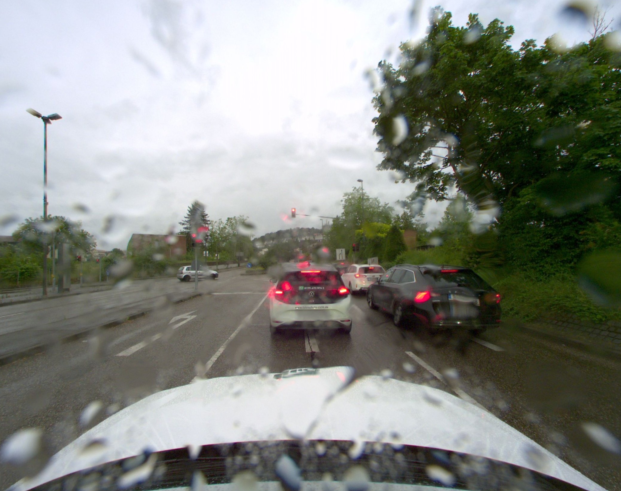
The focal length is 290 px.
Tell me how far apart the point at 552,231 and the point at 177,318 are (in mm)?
11034

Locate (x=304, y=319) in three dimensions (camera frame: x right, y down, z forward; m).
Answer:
(-0.14, 1.44, 5.71)

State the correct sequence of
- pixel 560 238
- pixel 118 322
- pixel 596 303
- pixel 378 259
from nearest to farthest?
pixel 596 303 → pixel 118 322 → pixel 560 238 → pixel 378 259

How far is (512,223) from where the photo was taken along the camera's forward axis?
10.1m

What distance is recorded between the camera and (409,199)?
16512 mm

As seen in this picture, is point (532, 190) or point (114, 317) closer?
point (114, 317)

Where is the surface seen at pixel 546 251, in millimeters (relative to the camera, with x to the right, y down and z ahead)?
(6779, 200, 8900)

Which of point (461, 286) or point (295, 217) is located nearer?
point (461, 286)

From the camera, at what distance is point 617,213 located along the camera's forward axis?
831 cm

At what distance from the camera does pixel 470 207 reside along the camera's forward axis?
1492cm

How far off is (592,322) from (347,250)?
36644 mm

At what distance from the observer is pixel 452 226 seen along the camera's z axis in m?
23.7

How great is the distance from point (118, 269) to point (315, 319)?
39.8 m

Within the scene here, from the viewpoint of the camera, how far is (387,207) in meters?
58.1

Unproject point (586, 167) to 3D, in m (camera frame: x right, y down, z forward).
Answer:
(6.82, -1.90, 7.83)

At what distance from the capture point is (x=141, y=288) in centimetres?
2009

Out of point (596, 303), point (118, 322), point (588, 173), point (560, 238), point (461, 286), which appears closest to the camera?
point (461, 286)

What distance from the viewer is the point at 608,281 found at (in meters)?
7.07

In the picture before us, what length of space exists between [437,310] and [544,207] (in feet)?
20.8

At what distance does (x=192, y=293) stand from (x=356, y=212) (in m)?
49.4

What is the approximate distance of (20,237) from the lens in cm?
5929

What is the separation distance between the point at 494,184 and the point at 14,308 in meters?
19.2

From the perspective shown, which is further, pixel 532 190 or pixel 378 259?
pixel 378 259
